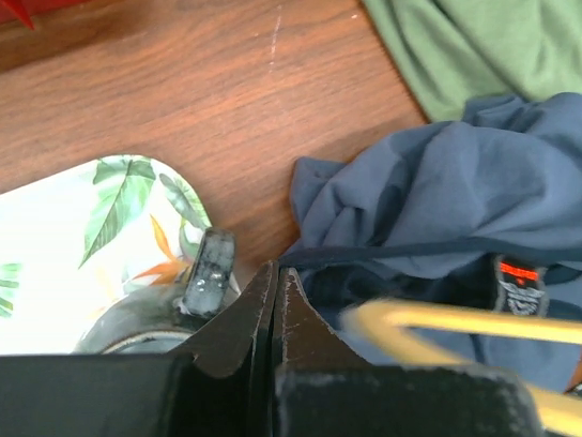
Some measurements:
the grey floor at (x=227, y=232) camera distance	Not in the image
pixel of the leaf-print tray	(x=40, y=237)
